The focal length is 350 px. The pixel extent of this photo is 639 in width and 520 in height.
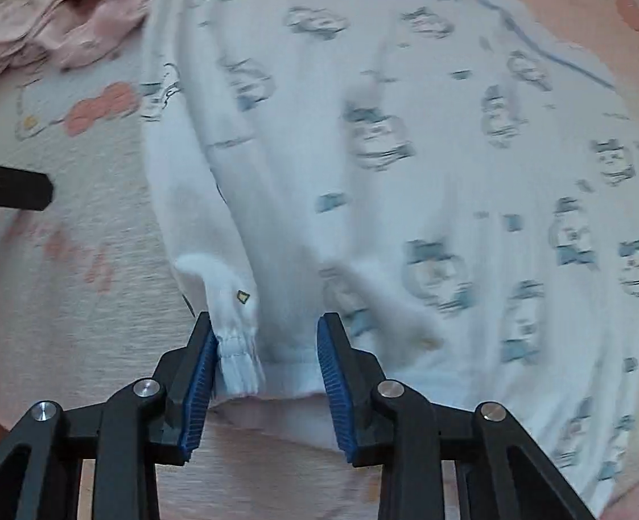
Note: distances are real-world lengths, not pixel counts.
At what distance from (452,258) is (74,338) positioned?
0.671 feet

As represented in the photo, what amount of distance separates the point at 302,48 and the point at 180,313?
190 millimetres

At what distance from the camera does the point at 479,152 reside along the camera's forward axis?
0.658 feet

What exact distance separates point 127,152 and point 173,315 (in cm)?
10.4

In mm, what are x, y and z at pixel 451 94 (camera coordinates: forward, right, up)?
(213, 96, 112)

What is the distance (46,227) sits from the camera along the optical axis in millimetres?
164

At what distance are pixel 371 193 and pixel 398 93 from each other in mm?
80

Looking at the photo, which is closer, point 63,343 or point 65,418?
point 65,418

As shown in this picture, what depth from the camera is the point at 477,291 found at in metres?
0.173

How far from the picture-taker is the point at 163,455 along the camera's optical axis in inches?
2.51

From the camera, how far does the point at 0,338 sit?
0.471 feet

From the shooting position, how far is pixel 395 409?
76 millimetres

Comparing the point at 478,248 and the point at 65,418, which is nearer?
the point at 65,418

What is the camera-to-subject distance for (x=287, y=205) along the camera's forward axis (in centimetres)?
17.5

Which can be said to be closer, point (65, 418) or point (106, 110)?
point (65, 418)

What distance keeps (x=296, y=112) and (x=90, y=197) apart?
0.134m

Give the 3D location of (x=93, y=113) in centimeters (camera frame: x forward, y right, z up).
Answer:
(18.7, -15.1, 10.0)

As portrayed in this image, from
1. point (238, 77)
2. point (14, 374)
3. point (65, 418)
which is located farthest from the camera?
point (238, 77)

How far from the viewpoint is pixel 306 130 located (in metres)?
0.192

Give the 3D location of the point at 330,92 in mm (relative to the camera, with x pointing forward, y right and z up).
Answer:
(201, 9, 103)

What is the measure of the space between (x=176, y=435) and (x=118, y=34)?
0.282 meters

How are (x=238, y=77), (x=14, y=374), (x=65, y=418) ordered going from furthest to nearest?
(x=238, y=77) > (x=14, y=374) > (x=65, y=418)

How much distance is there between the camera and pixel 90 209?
17.0 centimetres
